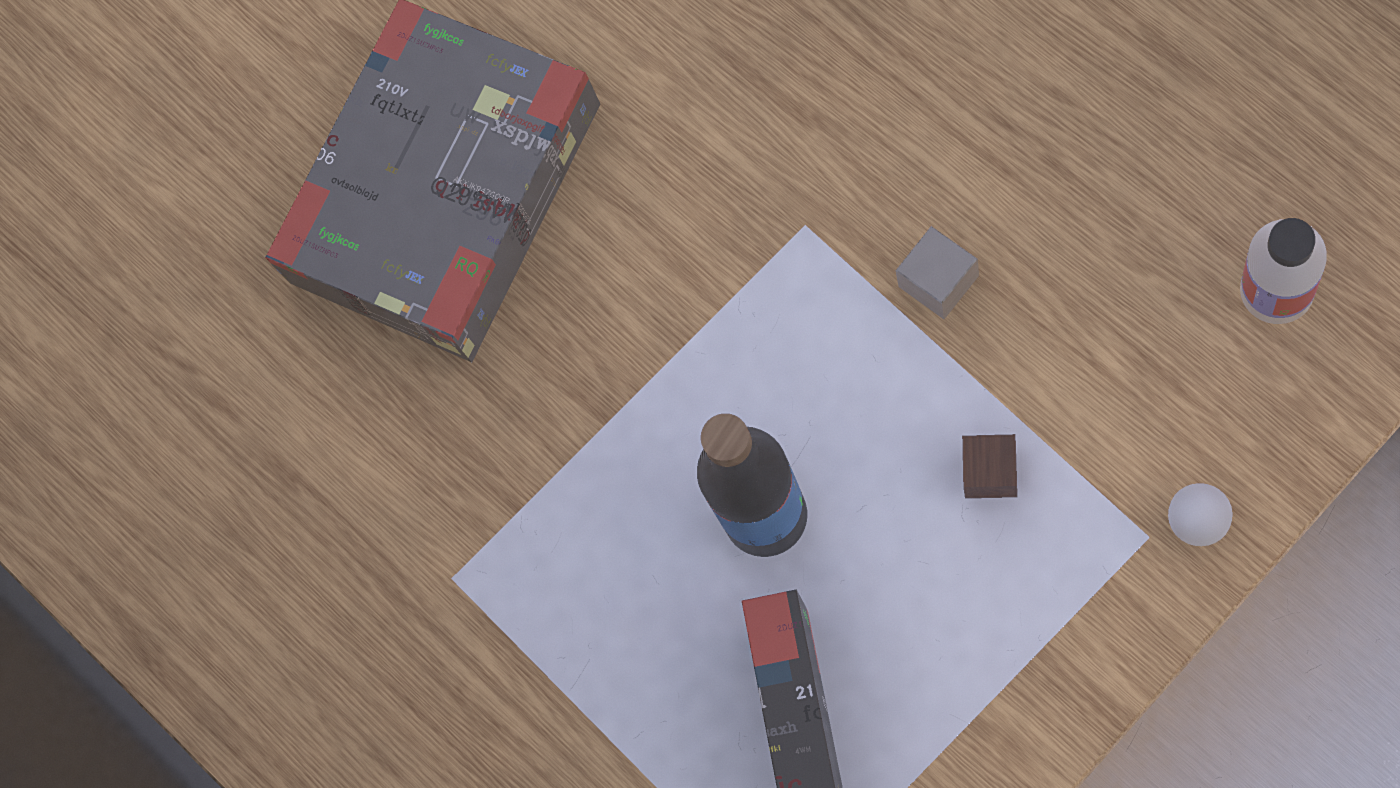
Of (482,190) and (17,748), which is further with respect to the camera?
(482,190)

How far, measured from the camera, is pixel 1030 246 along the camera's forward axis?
5.857ft

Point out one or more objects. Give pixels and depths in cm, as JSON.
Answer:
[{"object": "ball", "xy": [1200, 514], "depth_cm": 167.8}, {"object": "bottle", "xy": [750, 486], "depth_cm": 159.4}]

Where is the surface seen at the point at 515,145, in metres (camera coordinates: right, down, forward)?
(-0.132, -0.178, 1.789)

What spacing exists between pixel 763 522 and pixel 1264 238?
1.265 feet

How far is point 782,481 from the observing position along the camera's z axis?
1617 mm

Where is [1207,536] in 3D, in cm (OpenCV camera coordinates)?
(34.2, 9.6, 168.2)

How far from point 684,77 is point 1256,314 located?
1.482 ft

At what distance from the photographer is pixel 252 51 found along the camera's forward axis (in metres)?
1.907

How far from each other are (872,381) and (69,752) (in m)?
0.608

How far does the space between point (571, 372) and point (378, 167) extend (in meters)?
0.202

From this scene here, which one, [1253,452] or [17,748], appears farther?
[1253,452]

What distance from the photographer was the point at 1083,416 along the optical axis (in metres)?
1.749

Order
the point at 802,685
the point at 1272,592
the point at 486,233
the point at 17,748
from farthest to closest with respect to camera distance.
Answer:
the point at 1272,592 > the point at 486,233 > the point at 802,685 > the point at 17,748

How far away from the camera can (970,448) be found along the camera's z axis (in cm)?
171.5

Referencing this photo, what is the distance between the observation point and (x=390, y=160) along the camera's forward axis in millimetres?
1799

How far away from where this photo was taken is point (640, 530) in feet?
5.804

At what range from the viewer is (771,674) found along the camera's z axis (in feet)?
5.396
